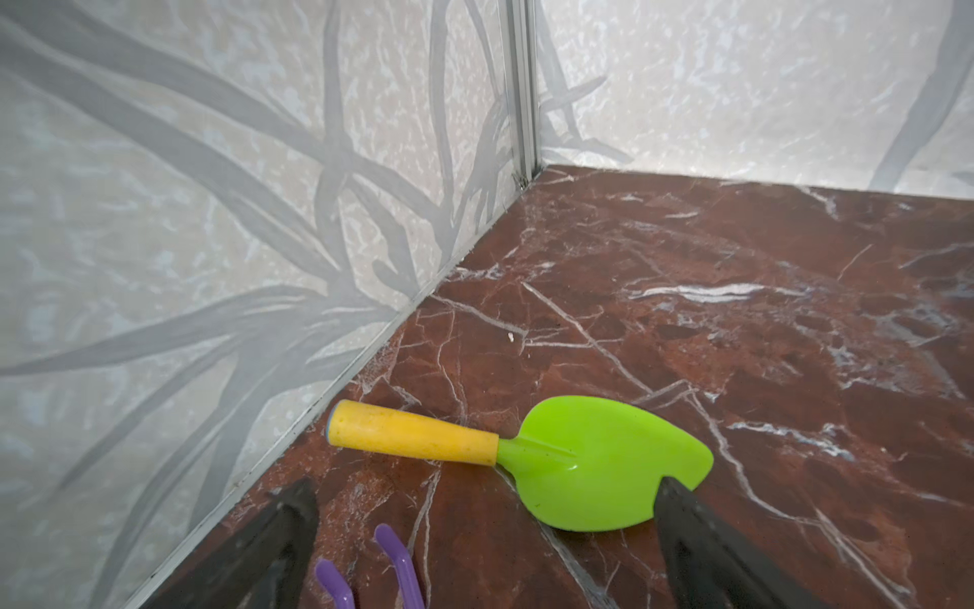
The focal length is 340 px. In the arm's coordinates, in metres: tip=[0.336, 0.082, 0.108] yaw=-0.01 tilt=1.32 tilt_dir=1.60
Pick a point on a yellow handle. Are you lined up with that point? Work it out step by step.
Yellow handle: pixel (367, 428)
Spot straight below the gripper: (517, 592)
Offset right in the picture ≈ -0.080 m
Offset up in the picture ≈ 0.069 m
Picture right, in the arm's axes = (cos(yaw), sin(yaw)) = (cos(-0.01), sin(-0.01)) = (1.000, -0.010)
Picture up, in the arm's axes = (-sin(yaw), cos(yaw)) = (0.010, 1.000)
Move = offset right × picture right + offset up × picture up = -0.080 × (1.000, -0.010) + 0.069 × (0.010, 1.000) = (-0.079, 0.070) m
Target = tip + move = (0.336, 0.082) + (-0.079, 0.070) = (0.257, 0.152) m
Length of the move = √((-0.079)² + 0.070²) = 0.106 m
Lined up (within 0.02 m)? 0.106 ≥ 0.02, so no
